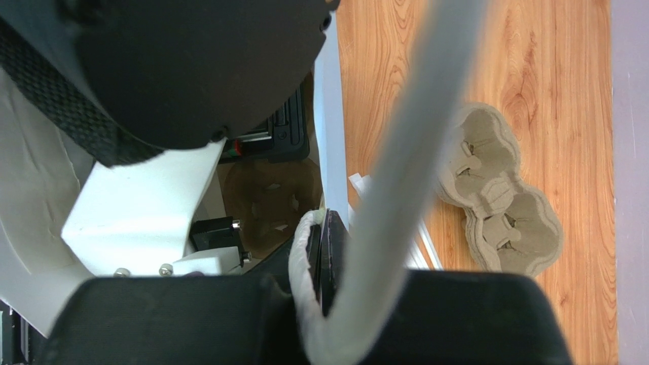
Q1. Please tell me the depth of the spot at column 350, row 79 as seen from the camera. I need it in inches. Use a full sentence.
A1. The camera sees the spot at column 350, row 79 at a depth of 15.5 inches.

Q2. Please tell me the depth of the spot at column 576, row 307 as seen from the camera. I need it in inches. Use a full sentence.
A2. The camera is separated from the spot at column 576, row 307 by 17.8 inches.

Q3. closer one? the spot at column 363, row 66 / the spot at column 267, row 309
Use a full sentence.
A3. In this photo, of the spot at column 363, row 66 and the spot at column 267, row 309, the one closer to the camera is the spot at column 267, row 309.

